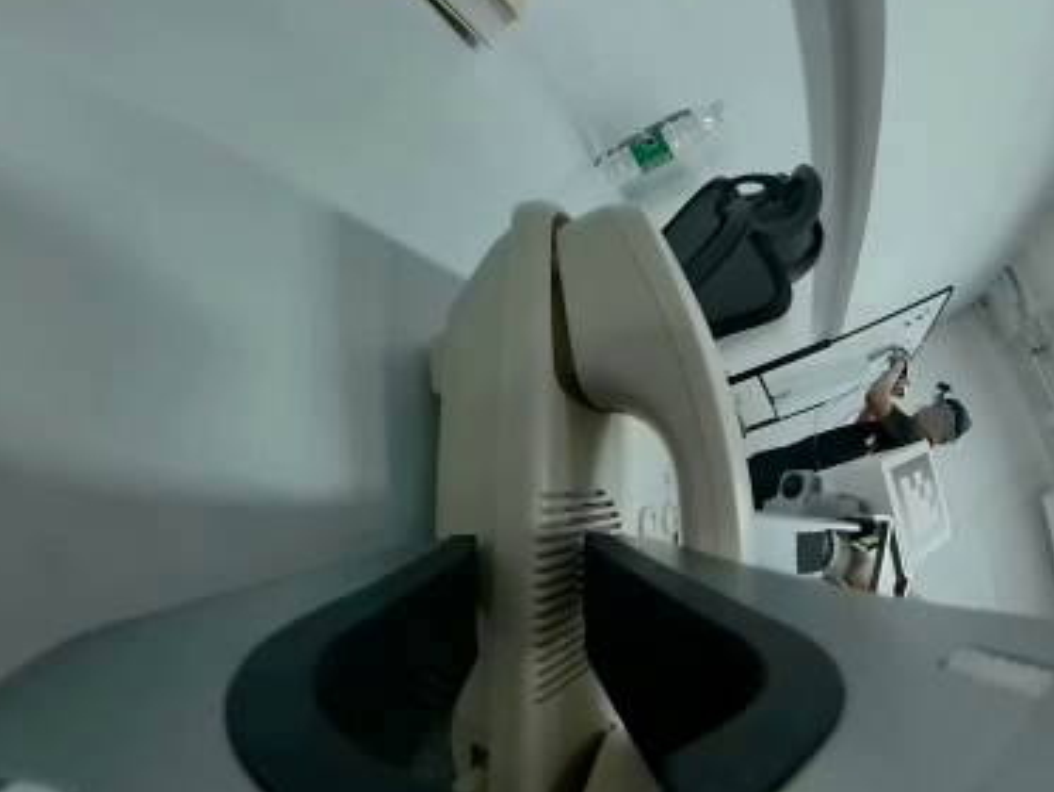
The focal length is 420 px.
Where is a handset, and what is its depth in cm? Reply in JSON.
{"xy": [642, 346], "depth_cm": 10.4}
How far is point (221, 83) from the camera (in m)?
0.125
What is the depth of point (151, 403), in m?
0.081
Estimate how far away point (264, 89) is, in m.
0.143
